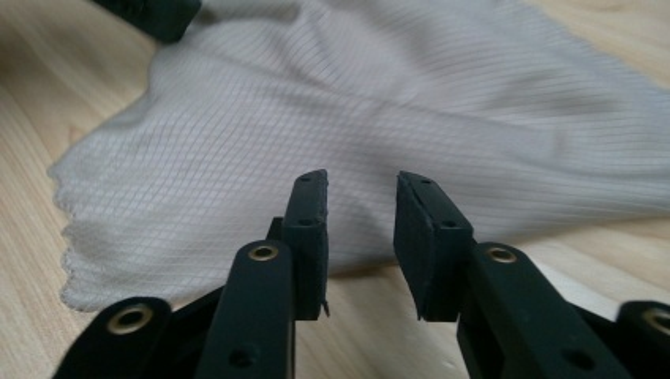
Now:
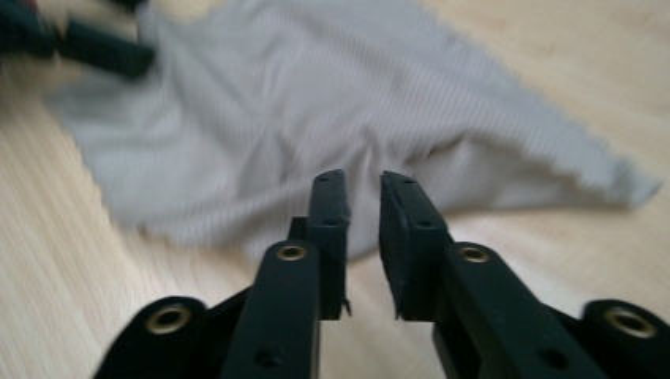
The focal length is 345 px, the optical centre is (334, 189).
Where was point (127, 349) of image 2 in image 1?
on the gripper
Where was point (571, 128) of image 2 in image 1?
[663, 93]
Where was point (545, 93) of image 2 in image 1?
[623, 53]
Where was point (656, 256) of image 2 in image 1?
out of view
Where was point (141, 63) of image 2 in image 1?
moved
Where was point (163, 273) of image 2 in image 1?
hidden
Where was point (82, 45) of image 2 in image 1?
moved
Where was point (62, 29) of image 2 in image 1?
moved
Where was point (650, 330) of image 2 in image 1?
on the gripper
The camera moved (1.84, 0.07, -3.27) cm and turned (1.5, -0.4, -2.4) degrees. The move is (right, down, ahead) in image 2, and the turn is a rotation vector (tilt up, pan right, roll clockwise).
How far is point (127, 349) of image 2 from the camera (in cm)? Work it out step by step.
Match in image 1: it moves with the camera, so can't triangulate
Depth ~ 5.2 cm
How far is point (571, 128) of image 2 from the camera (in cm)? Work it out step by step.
Match in image 1: (663, 93)
Lens distortion: small
Corrected for the turn = (663, 93) rotated by (-1.5, 0.4, 2.4) degrees = (669, 116)
Shift in x = 669 - 571 = 98 px
Pixels from centre = 669 - 334 = 335 px
Depth = (focal length * move right - pixels from centre * move ahead) / shift = (345 * 1.84 - 335 * (-3.27)) / 98 = (634.8 - (-1095.45)) / 98 = 1730.25 / 98 = 17.7 cm
